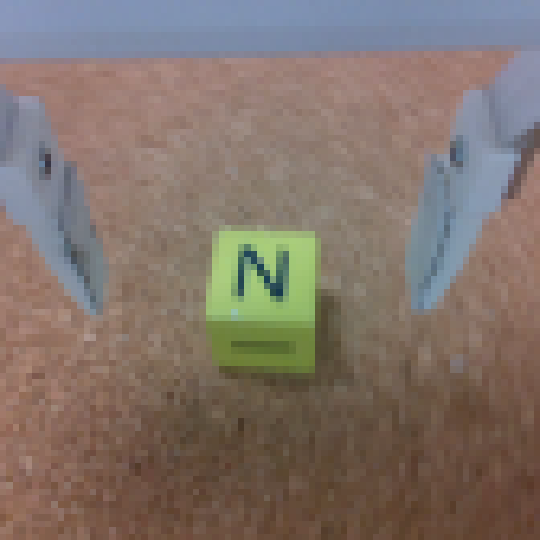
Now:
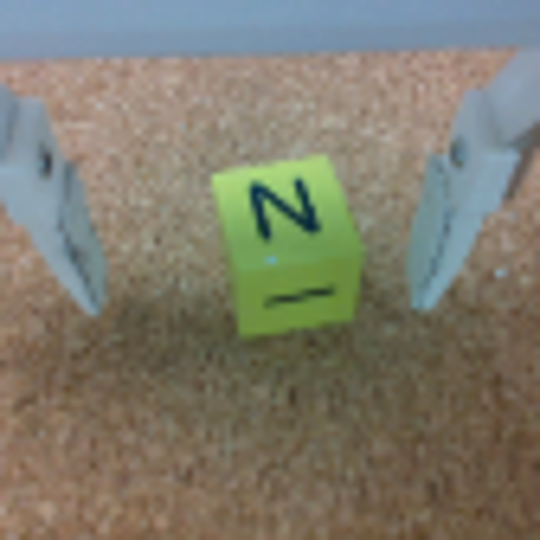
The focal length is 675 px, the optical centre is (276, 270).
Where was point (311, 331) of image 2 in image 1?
[275, 372]
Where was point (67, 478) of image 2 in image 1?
[50, 444]
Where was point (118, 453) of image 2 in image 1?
[92, 434]
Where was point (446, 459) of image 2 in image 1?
[346, 510]
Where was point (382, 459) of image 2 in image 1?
[293, 496]
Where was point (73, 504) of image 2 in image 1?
[48, 465]
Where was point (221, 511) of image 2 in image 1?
[154, 501]
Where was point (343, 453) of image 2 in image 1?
[264, 482]
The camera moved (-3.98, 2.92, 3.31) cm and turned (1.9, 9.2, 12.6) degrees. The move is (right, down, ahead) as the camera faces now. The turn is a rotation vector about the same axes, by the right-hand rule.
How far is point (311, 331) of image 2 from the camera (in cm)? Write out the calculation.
Match in image 1: (275, 372)
Lens distortion: small
With the camera's turn undone = (275, 372) rotated by (-1.9, -9.2, -12.6) degrees = (192, 406)
Shift in x = 192 - 311 = -119 px
Pixels from centre = 192 - 276 = -84 px
Depth = (focal length × move right - pixels from centre × move ahead) / shift = (675 × (-3.98) - (-84) × 3.31) / (-119) = (-2686.5 - (-278.04)) / (-119) = -2408.46 / (-119) = 20.2 cm
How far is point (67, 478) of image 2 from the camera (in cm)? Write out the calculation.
Match in image 1: (50, 444)
Lens distortion: small
With the camera's turn undone = (50, 444) rotated by (-1.9, -9.2, -12.6) degrees = (-30, 542)
Shift in x = -30 - 67 = -97 px
Pixels from centre = -30 - 276 = -306 px
Depth = (focal length × move right - pixels from centre × move ahead) / shift = (675 × (-3.98) - (-306) × 3.31) / (-97) = (-2686.5 - (-1012.86)) / (-97) = -1673.64 / (-97) = 17.3 cm
